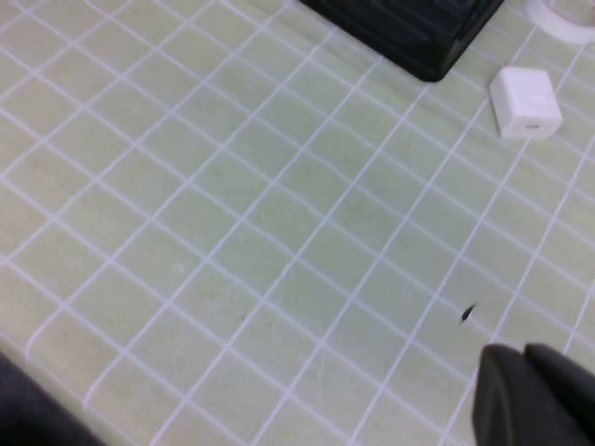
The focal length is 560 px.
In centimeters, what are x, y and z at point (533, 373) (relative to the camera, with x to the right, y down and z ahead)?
(4.2, 2.4, 10.1)

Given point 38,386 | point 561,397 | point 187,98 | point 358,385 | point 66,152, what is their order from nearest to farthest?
point 561,397 → point 38,386 → point 358,385 → point 66,152 → point 187,98

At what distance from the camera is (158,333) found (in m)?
0.37

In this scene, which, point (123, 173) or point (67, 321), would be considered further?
point (123, 173)

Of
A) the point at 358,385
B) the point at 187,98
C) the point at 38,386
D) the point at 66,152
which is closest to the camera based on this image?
the point at 38,386

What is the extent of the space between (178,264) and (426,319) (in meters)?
0.18

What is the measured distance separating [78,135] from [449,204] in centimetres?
29.1

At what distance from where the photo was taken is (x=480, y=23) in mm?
532

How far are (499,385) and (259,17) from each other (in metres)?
0.47

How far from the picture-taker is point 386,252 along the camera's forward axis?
426 mm

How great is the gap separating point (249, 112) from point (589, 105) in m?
0.33

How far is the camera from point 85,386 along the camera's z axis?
34.7 centimetres

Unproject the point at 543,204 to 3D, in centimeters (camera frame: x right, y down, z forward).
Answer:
(20.7, -2.5, 47.5)

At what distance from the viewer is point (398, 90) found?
501 millimetres

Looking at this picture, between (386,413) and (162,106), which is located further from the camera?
(162,106)

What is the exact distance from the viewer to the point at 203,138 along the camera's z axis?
44.0cm

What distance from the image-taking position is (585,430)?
0.09 meters

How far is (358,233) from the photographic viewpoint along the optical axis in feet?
1.41

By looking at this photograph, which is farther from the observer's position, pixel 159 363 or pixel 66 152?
pixel 66 152

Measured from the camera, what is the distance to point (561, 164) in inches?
19.64

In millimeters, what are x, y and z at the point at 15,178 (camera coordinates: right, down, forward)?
(-195, -39, 396)

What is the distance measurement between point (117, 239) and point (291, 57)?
8.81 inches

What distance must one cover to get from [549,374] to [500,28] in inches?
21.32
